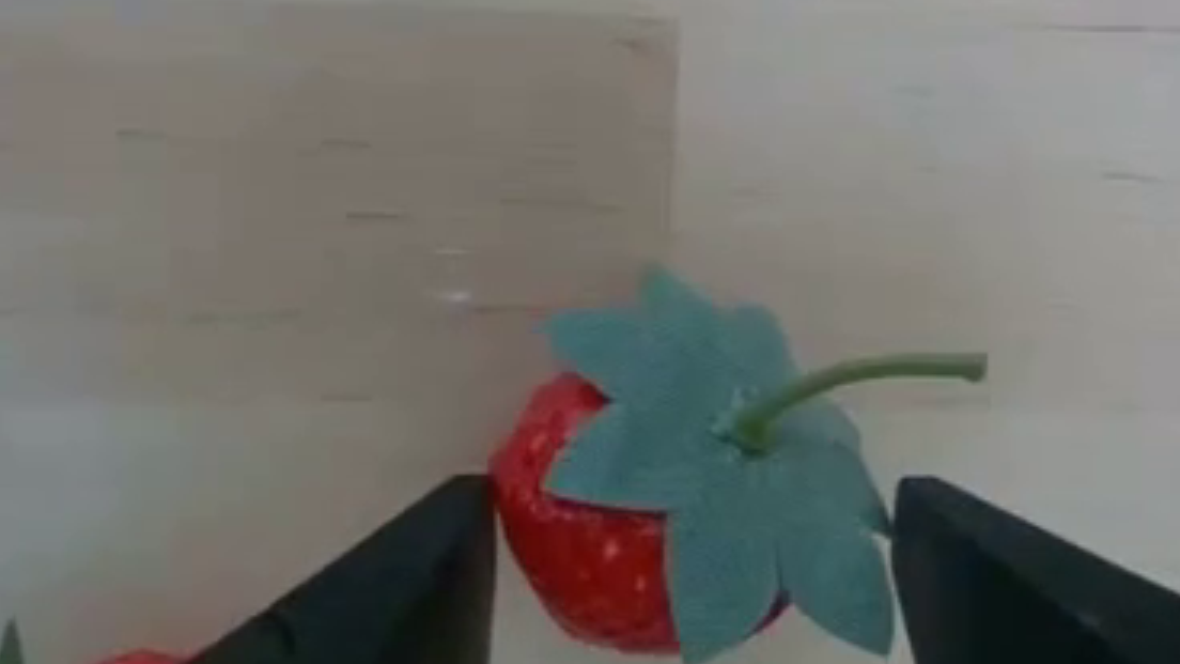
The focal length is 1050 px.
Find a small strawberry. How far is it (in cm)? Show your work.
Position in the image: (687, 505)
Edge pixels: (517, 427), (886, 526)
Size in the image = sqrt((886 - 517)^2 + (526 - 427)^2) = 382 px
Actual size: about 3.8 cm
Depth = focal length * actual size / size in the image = 1050 * 3.8 / 382 = 10.4 cm
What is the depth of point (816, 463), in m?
0.106
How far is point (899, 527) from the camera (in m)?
0.106
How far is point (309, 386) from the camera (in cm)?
11.9
